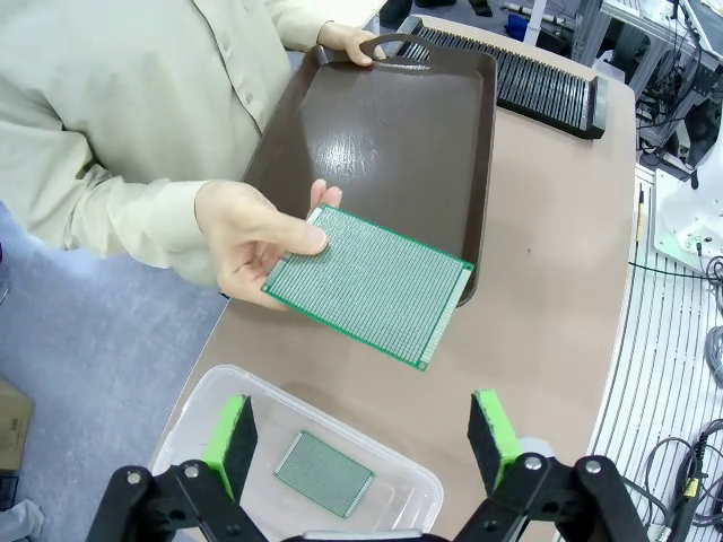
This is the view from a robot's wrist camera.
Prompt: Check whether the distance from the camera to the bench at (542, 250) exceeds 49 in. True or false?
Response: false

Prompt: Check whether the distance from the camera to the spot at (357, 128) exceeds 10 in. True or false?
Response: true

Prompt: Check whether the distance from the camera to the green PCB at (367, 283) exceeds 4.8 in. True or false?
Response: true

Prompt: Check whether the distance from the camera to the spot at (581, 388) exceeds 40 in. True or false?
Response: false

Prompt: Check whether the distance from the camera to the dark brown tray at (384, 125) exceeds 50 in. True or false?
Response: false

